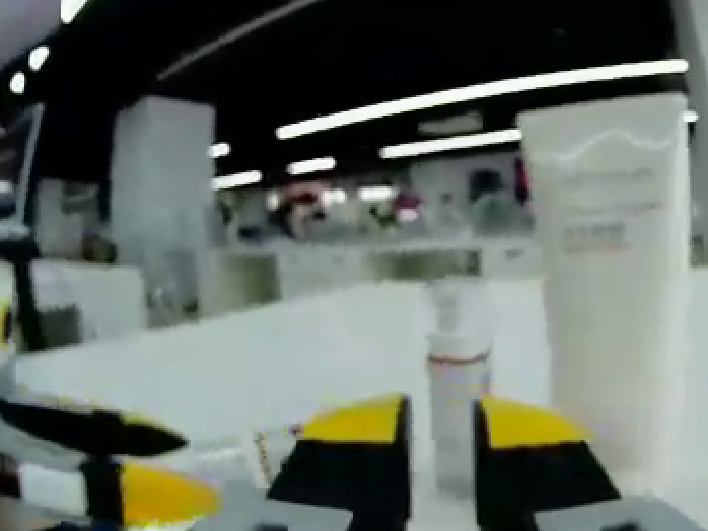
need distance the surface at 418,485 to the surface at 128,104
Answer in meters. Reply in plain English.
~5.17 m
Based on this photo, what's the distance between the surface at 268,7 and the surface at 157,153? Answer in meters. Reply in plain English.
Just about 2.08 m.
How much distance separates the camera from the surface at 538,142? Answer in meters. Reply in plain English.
Roughly 0.13 m from the viewpoint.
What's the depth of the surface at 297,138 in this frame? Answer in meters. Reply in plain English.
5.38 m or so.
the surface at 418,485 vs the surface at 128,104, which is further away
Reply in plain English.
Probably the surface at 128,104.
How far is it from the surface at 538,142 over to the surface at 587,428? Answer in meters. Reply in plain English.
About 0.10 m apart.
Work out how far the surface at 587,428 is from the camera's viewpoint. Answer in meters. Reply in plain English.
Roughly 0.13 m from the viewpoint.
